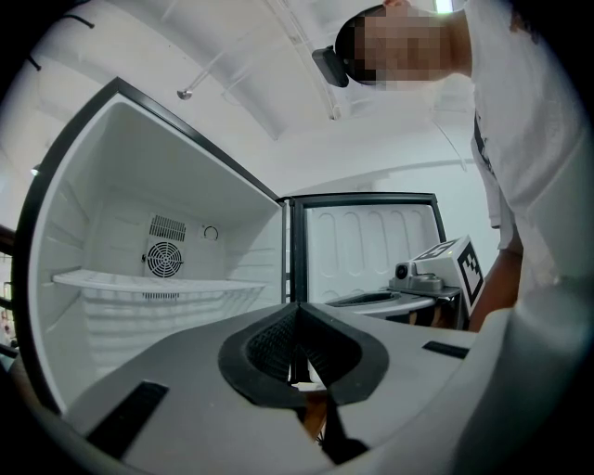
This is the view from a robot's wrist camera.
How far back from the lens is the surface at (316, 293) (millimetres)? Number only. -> 313
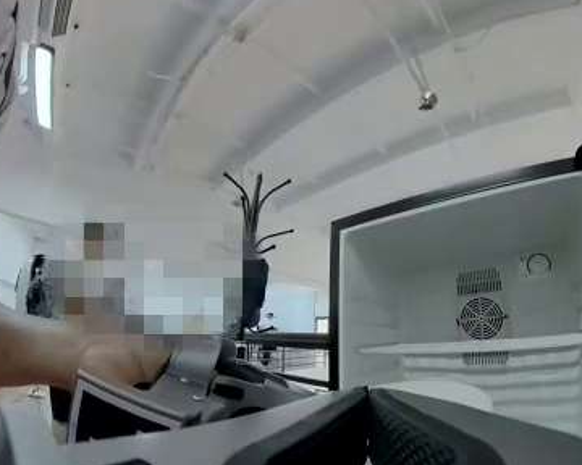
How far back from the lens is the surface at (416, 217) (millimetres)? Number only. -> 369
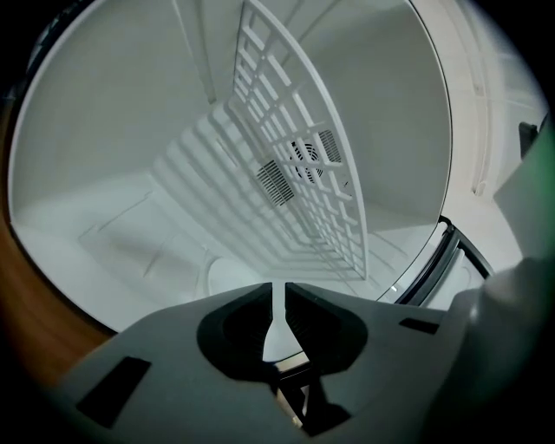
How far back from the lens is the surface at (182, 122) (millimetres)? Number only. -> 159
